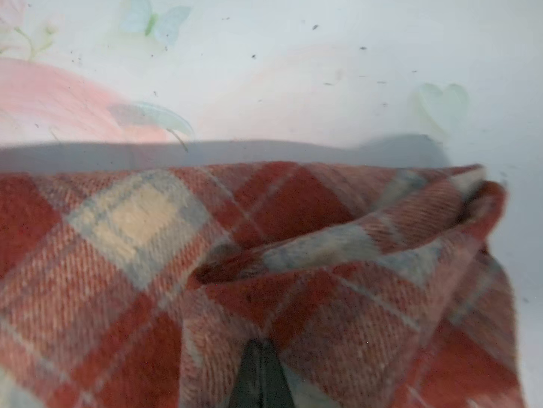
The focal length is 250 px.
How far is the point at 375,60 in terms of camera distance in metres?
0.173

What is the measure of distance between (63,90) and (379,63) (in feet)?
0.658

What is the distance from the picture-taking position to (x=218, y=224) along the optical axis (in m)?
0.113

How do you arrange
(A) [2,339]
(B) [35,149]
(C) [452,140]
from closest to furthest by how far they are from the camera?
(A) [2,339] < (B) [35,149] < (C) [452,140]

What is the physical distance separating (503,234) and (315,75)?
14.6cm

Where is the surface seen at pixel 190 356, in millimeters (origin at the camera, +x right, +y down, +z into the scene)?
(-29, 50, 87)

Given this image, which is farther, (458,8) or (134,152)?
(458,8)

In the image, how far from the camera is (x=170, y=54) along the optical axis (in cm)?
15.9

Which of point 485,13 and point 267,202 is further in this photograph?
point 485,13

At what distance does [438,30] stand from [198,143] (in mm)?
179

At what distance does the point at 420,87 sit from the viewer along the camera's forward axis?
6.82 inches

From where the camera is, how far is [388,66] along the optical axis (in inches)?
6.83

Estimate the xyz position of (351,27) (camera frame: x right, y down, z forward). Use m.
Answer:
(0.053, -0.111, 0.176)

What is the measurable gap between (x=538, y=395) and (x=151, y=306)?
0.691 feet

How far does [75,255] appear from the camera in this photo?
0.098 m

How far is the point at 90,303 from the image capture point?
0.095 m

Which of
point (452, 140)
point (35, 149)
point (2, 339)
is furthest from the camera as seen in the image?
point (452, 140)

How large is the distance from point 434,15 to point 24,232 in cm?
26.5

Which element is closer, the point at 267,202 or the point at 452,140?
the point at 267,202

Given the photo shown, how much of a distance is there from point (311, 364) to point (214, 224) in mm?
63

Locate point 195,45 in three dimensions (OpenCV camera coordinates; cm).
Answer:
(-5.0, -9.5, 16.2)

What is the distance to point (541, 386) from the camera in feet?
0.487

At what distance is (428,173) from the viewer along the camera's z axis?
143 mm
